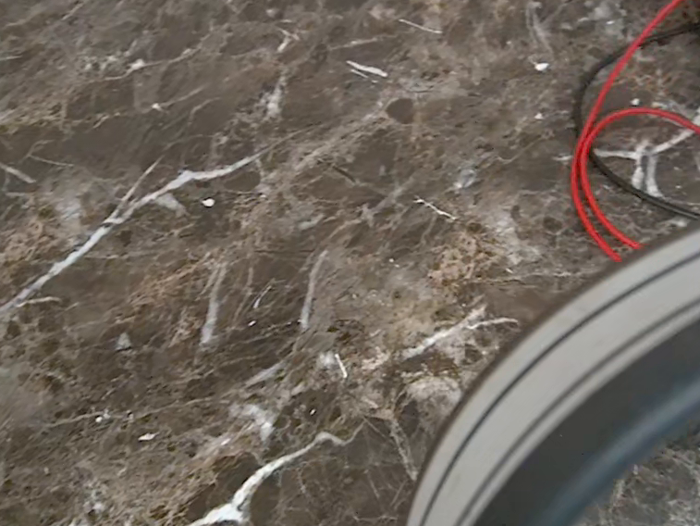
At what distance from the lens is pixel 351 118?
363 mm

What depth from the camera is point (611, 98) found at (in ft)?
1.106

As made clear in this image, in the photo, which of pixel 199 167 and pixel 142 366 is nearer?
pixel 142 366

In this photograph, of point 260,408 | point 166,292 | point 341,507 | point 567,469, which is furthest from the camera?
point 166,292

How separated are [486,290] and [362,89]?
0.136 metres

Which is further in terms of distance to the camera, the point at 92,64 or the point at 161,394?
the point at 92,64

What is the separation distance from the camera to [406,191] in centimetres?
34.4

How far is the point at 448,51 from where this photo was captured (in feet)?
1.197

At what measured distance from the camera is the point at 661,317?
0.210 ft

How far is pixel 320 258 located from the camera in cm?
34.2

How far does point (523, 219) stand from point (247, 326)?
0.157 m

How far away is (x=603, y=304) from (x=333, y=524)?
0.840ft

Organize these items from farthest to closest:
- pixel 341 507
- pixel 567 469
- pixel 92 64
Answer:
pixel 92 64 → pixel 341 507 → pixel 567 469

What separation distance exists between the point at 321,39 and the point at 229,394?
20.4cm

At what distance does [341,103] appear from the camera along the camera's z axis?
36.7 centimetres

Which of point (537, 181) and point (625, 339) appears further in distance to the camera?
point (537, 181)

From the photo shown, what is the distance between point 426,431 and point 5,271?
252mm

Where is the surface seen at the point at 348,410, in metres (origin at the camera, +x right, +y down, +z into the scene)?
(0.001, 0.068, 0.316)

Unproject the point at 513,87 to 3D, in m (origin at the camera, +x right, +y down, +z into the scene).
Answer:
(0.097, -0.096, 0.350)

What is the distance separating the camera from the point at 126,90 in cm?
39.7

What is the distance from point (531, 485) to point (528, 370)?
0.017 m

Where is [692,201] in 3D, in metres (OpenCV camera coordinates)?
(0.183, -0.031, 0.313)

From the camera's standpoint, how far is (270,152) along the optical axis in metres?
0.366
